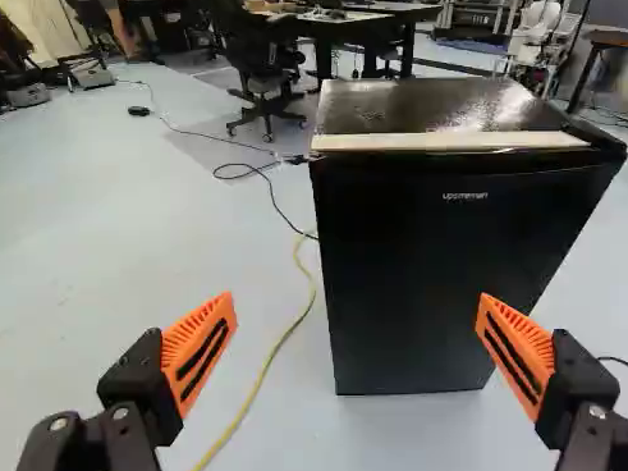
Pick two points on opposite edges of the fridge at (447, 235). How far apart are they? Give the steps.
Actual size ≈ 45.4 cm
Edges: (319, 238), (581, 232)
Size in the image = √((581 - 319)² + (238 - 232)²) = 262 px
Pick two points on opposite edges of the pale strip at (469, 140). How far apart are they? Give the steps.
Actual size ≈ 41.5 cm
Edges: (312, 140), (581, 140)
Size in the image = 581 - 312 = 269 px
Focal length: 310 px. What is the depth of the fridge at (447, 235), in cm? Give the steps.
Depth = focal length × actual size / size in the image = 310 × 45.4 / 262 = 53.7 cm
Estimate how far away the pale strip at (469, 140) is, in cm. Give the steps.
Depth = focal length × actual size / size in the image = 310 × 41.5 / 269 = 47.8 cm
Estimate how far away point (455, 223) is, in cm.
50.5
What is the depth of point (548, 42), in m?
2.598
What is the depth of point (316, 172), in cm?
44.4
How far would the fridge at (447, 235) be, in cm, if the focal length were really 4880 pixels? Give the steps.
Depth = focal length × actual size / size in the image = 4880 × 45.4 / 262 = 845.6 cm
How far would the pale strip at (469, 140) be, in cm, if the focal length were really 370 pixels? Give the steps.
Depth = focal length × actual size / size in the image = 370 × 41.5 / 269 = 57.1 cm
